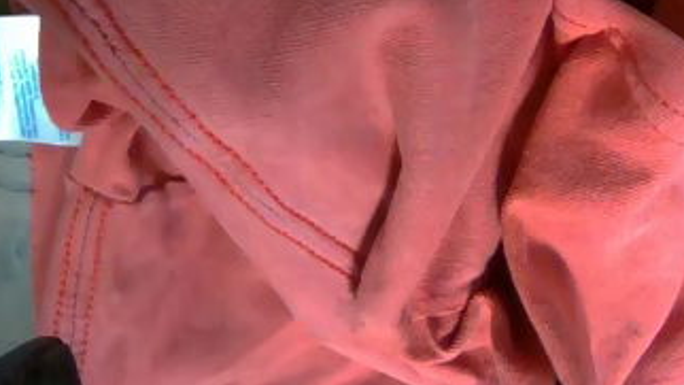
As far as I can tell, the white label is 151 millimetres from the camera.
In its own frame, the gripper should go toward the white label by 87 millimetres left and 15 millimetres up.
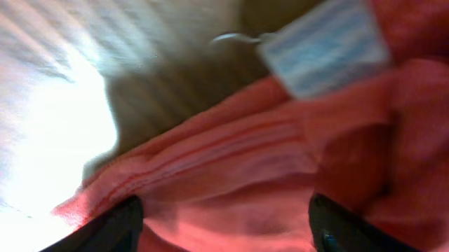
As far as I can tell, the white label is 78 millimetres from the camera.
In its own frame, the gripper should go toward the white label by 34 millimetres right and 63 millimetres up.
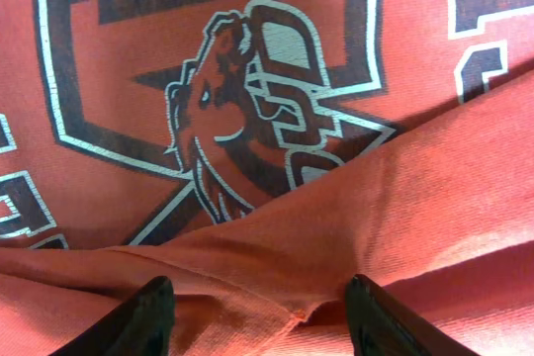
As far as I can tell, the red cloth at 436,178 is 95 millimetres from the camera.
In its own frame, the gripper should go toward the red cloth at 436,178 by 53 millimetres right and 30 millimetres up.
